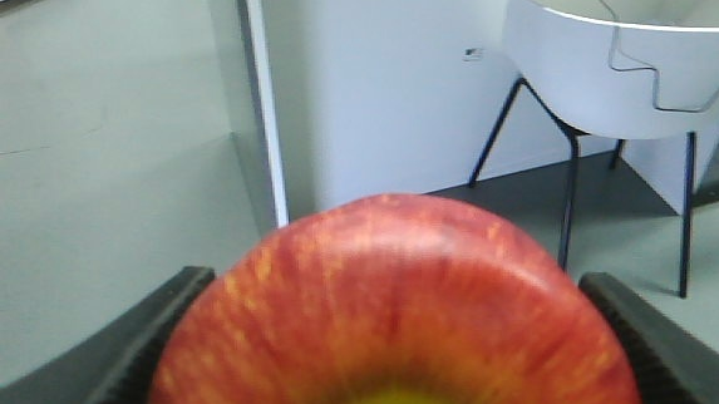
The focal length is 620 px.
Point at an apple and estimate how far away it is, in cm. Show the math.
Pixel: (397, 336)
Opposite edges: (170, 337), (615, 337)
Size in pixels = 615 - 170 = 445 px
Real size ≈ 6.6 cm
Distance = focal length * real size / size in pixels = 620 * 6.6 / 445 = 9.2 cm
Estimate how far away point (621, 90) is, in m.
1.211
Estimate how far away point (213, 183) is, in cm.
185.3
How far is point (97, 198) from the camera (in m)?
1.790
